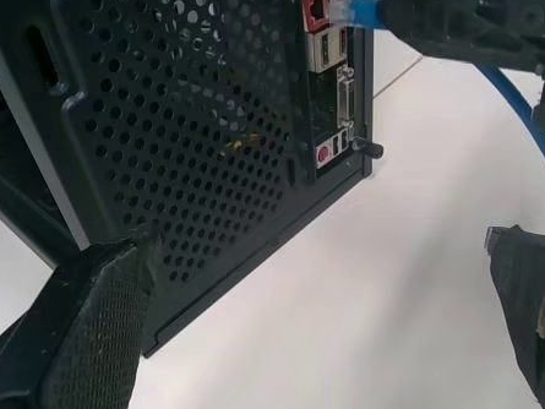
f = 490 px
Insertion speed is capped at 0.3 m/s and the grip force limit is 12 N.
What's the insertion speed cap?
0.3 m/s
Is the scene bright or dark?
Brightly lit
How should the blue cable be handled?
Hold it by the connector, don't yank the cord
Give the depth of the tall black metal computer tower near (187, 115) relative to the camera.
about 0.195 m
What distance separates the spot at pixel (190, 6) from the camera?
about 0.177 m
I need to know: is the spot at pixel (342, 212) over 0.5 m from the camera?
no
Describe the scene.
A black metal case with a perforated panel and a column of ports stands on a pale, plain surface. A blue cable with a clear connector is at the ports near the top, and dark gripper parts show at the edges of the view.
